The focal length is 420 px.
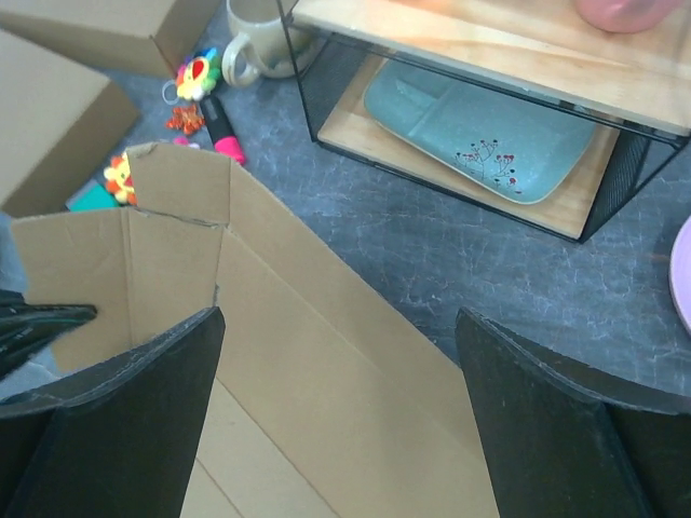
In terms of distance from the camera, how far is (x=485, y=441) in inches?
4.79

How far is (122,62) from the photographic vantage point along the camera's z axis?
53.4 cm

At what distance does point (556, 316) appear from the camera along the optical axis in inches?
15.07

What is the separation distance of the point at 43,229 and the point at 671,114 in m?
0.389

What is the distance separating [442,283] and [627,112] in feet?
0.664

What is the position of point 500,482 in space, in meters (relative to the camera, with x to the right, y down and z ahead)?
(0.041, 0.059, 0.110)

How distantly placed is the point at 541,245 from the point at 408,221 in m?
0.130

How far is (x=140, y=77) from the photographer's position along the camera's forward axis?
54.4 cm

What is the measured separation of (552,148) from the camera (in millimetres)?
408

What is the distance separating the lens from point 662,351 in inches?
14.28

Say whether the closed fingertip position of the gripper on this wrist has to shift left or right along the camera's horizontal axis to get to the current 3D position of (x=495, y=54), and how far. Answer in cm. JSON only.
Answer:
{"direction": "right", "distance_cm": 10.5}

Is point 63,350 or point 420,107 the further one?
point 420,107

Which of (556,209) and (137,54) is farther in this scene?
(137,54)

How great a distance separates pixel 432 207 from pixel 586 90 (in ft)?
0.612

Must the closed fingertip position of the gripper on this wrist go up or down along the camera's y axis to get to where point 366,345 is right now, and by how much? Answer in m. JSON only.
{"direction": "down", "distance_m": 0.026}

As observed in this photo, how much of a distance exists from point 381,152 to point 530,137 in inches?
5.87

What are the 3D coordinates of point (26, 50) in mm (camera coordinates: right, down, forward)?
(-375, -249, 495)

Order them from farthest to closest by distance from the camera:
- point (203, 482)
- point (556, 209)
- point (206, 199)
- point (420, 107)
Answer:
point (420, 107) → point (556, 209) → point (203, 482) → point (206, 199)

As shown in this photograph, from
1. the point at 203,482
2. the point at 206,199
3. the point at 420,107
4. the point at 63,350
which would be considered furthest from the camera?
the point at 420,107

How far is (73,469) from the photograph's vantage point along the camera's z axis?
0.068m

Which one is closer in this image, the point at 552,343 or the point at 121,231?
the point at 121,231

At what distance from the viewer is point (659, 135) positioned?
0.263m

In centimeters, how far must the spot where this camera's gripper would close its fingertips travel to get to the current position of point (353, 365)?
10.2

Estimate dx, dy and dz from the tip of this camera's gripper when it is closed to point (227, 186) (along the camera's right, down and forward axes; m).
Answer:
(-0.070, -0.067, 0.113)

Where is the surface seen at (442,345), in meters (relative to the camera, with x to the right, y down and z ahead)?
(0.090, 0.079, 0.386)

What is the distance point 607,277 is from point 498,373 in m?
0.346

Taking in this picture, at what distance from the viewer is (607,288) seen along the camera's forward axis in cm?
38.6
